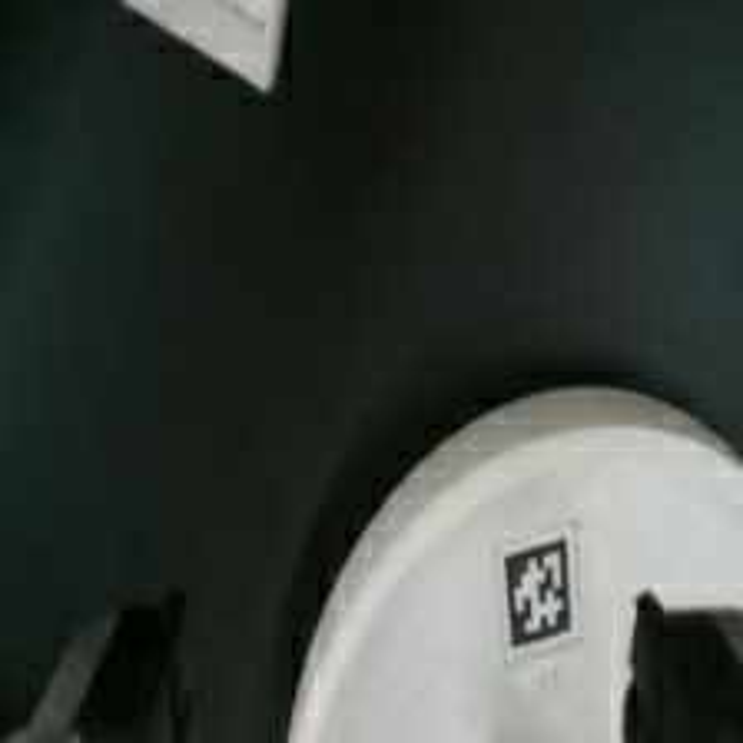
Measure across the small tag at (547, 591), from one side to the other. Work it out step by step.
Real size ≈ 2.6 cm
Edges: (501, 595), (577, 589)
Size in the image = √((577 − 501)² + (595 − 589)²) = 76 px
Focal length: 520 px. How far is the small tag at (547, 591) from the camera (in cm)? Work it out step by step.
Depth = focal length × real size / size in the image = 520 × 2.6 / 76 = 17.8 cm
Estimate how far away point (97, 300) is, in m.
0.158
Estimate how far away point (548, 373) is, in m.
0.164
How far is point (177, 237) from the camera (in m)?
0.155
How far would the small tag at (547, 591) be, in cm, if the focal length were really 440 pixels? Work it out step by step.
Depth = focal length × real size / size in the image = 440 × 2.6 / 76 = 15.1 cm
